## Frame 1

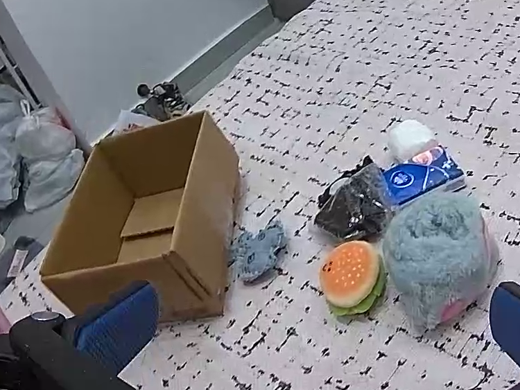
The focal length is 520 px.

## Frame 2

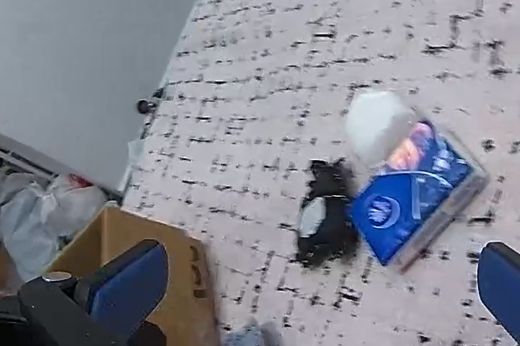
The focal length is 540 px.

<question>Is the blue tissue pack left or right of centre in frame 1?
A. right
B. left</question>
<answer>A</answer>
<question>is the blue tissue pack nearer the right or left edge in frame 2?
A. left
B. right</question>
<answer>B</answer>
